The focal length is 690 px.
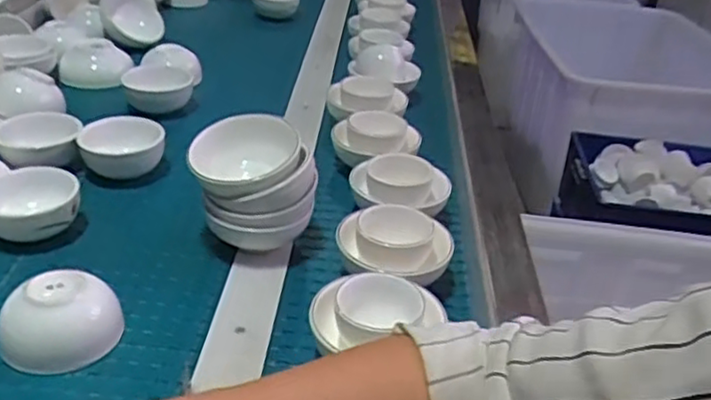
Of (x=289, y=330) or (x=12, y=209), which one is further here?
(x=12, y=209)

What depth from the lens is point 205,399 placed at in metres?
0.31

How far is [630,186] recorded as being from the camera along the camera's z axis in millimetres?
1718

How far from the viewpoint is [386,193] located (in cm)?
75.5

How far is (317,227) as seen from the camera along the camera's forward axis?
30.94 inches

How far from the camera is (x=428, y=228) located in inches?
26.53

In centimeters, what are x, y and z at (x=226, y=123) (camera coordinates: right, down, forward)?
(-13.0, -7.7, 69.4)

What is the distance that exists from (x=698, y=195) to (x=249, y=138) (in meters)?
1.36

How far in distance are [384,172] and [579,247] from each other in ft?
1.76

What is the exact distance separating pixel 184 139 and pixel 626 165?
1.20 metres

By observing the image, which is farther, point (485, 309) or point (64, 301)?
point (485, 309)

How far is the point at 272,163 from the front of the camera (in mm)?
716

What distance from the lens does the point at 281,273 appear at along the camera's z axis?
70.1 centimetres

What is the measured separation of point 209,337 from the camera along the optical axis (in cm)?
61.2

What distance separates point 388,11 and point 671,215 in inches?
32.78

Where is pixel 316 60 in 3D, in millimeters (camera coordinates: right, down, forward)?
(-63, -228, 1129)

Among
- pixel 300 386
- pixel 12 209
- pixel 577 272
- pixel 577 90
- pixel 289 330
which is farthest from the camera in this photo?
pixel 577 90

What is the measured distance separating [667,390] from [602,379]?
0.03 m

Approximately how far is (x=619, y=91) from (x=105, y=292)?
154.7 cm

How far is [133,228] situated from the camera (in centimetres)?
74.1

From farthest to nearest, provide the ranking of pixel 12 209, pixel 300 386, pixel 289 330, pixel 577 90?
1. pixel 577 90
2. pixel 12 209
3. pixel 289 330
4. pixel 300 386

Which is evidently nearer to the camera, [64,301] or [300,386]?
[300,386]

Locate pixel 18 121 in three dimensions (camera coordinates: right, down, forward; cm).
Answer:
(-42.5, -9.9, 86.8)
